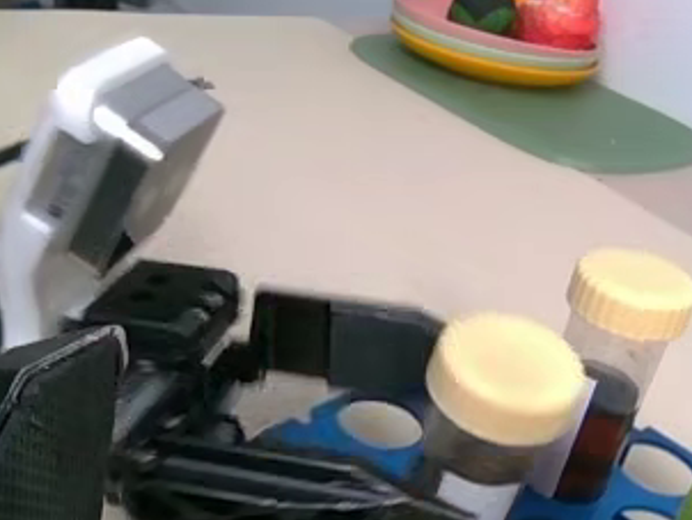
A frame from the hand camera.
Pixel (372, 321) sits 0.28 m from the camera.
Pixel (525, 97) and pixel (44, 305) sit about 0.62 m from each other.
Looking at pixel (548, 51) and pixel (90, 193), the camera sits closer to pixel (90, 193).
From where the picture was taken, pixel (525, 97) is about 0.78 m away.
